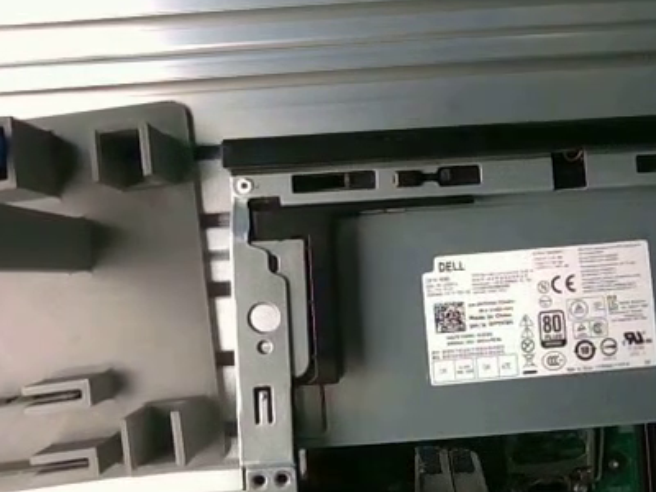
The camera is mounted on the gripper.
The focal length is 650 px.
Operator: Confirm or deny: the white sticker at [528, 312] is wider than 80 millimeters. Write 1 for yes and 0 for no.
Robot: 0
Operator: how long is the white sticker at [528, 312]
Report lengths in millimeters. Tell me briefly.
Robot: Judging from the image, the white sticker at [528, 312] is about 77 millimeters long.
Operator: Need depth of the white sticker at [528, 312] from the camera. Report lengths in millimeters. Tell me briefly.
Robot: Relative to the camera, the white sticker at [528, 312] sits at a depth of 216 millimeters.
